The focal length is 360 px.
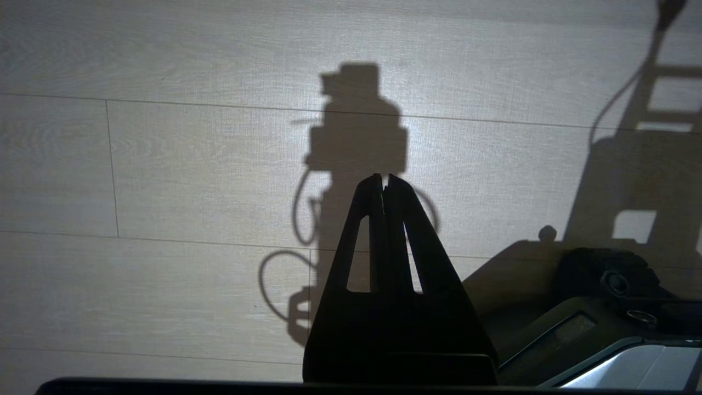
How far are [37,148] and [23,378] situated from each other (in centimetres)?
40.0

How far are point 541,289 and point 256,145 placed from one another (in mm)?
470

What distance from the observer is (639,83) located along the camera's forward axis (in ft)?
1.546

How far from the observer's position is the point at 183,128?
0.489 meters

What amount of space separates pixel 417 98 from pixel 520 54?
0.473 ft

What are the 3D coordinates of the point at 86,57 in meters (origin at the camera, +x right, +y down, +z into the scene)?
(-0.352, -0.191, 0.470)

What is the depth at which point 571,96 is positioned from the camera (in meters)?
0.476

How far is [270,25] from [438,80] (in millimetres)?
230

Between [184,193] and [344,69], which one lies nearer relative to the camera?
[344,69]

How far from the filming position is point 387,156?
19.52 inches

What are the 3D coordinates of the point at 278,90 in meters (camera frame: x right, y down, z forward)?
(-0.098, -0.149, 0.477)

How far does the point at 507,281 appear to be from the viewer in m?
0.535

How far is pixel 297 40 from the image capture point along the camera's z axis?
0.463 metres

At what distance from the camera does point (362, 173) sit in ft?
1.643

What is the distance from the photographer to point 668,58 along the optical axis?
1.524ft

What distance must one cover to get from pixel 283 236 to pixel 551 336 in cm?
35.2

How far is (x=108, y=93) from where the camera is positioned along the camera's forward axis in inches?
18.89

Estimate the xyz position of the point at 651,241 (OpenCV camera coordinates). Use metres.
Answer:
(0.439, 0.057, 0.520)

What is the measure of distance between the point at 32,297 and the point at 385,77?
63.7 centimetres

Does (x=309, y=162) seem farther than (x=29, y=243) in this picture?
No

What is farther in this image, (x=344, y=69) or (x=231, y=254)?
(x=231, y=254)
